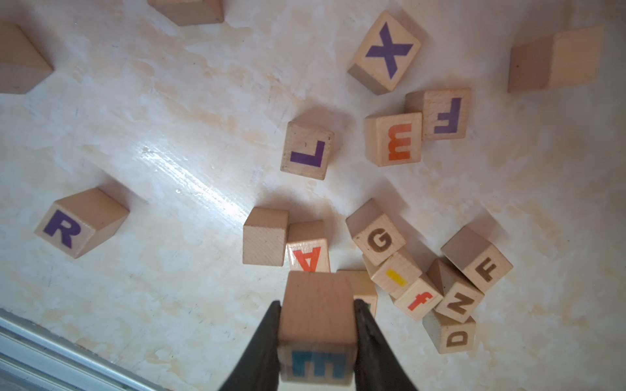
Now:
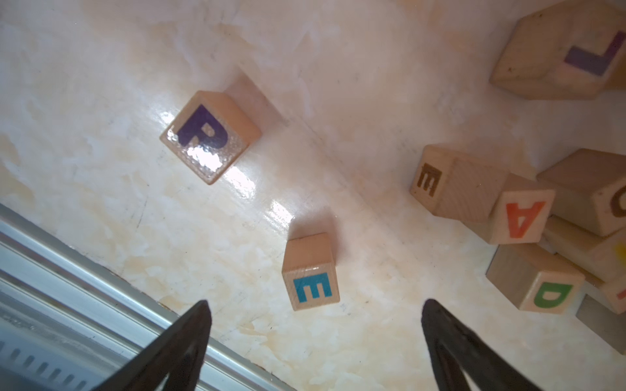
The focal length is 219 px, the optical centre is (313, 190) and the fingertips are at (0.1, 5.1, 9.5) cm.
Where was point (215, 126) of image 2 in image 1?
[70, 221]
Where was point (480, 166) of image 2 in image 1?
[262, 229]
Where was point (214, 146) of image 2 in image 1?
[72, 234]
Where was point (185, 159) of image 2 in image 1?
[56, 244]
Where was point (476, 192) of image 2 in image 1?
[266, 245]
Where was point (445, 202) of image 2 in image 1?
[247, 254]
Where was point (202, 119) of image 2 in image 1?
[60, 218]
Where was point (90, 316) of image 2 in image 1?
[22, 360]
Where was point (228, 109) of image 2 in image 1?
[88, 204]
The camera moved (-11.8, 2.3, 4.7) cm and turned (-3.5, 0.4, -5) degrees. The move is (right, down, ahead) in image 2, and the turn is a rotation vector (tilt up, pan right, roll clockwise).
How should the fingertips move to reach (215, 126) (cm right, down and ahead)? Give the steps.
Same point in image 1: (70, 221)
Lens distortion: small
With the camera's turn undone = (70, 221) rotated by (3.5, -0.4, 5) degrees = (66, 186)
Parallax in x = 66 - 215 = -149 px
Pixels from centre = 66 - 313 = -247 px
Depth = (focal length * move right - pixels from centre * move ahead) / parallax = (219 * (-11.8) - (-247) * 4.7) / (-149) = (-2584.2 - (-1160.9)) / (-149) = -1423.3 / (-149) = 9.6 cm
Right of the camera: about -4.3 cm
Down from the camera: about -2.6 cm
Offset = (right, down, depth) - fingertips = (-4.3, -2.6, 9.6) - (0.1, 5.1, 9.5) = (-4.4, -7.7, 0.1) cm
Between the fingers? no
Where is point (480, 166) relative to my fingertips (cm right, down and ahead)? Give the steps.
Same point in image 1: (262, 229)
Lens distortion: small
With the camera's turn undone = (262, 229) rotated by (3.5, -0.4, 5) degrees = (258, 211)
Parallax in x = 258 - 480 = -222 px
Pixels from centre = 258 - 313 = -55 px
Depth = (focal length * move right - pixels from centre * move ahead) / parallax = (219 * (-11.8) - (-55) * 4.7) / (-222) = (-2584.2 - (-258.5)) / (-222) = -2325.7 / (-222) = 10.5 cm
Right of the camera: about 8.0 cm
Down from the camera: about -1.0 cm
Offset = (right, down, depth) - fingertips = (8.0, -1.0, 10.5) - (0.1, 5.1, 9.5) = (7.9, -6.1, 1.0) cm
Between the fingers? no
